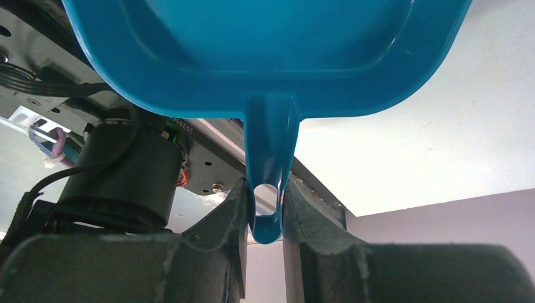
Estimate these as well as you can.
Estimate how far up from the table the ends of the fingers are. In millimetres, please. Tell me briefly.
The fingertips are 56 mm off the table.
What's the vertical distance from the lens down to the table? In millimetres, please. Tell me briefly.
The lens's height over the table is 122 mm.
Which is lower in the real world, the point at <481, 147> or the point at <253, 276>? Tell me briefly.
The one that's lower is the point at <481, 147>.
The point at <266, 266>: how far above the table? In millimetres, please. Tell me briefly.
Measured up from the table, the point at <266, 266> is at 41 mm.
